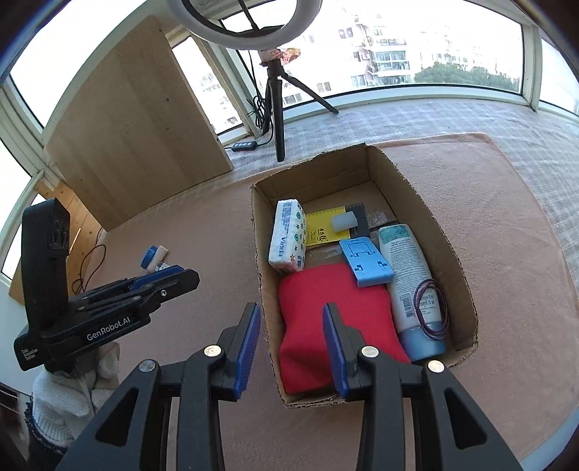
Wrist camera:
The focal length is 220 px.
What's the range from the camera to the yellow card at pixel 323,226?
The z-distance from the camera to the yellow card at pixel 323,226 is 27.9 cm.
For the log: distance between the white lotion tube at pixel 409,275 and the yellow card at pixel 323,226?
The straight-line distance between the white lotion tube at pixel 409,275 and the yellow card at pixel 323,226 is 12.6 cm.
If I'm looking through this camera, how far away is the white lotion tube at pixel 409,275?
The white lotion tube at pixel 409,275 is at a depth of 18.8 cm.
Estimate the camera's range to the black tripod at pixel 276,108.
The depth of the black tripod at pixel 276,108 is 34.6 cm.
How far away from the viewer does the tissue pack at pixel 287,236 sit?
Along the camera's viewing axis, the tissue pack at pixel 287,236 is 22.6 cm out.
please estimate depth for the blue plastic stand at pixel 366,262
The z-distance from the camera to the blue plastic stand at pixel 366,262 is 21.1 cm.
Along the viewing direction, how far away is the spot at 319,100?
The camera is separated from the spot at 319,100 by 39.6 cm.
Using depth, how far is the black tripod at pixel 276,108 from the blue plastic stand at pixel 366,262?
As the crow flies, the black tripod at pixel 276,108 to the blue plastic stand at pixel 366,262 is 31.8 cm.
